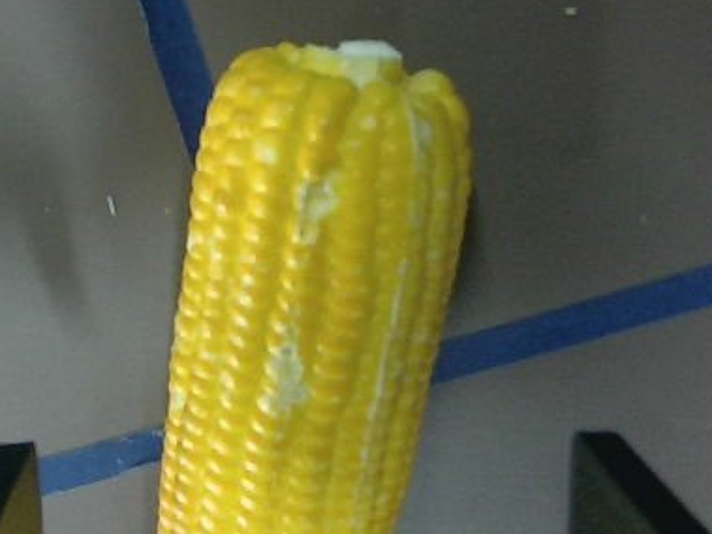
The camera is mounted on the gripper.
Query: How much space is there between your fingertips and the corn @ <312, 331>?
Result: Around 29mm
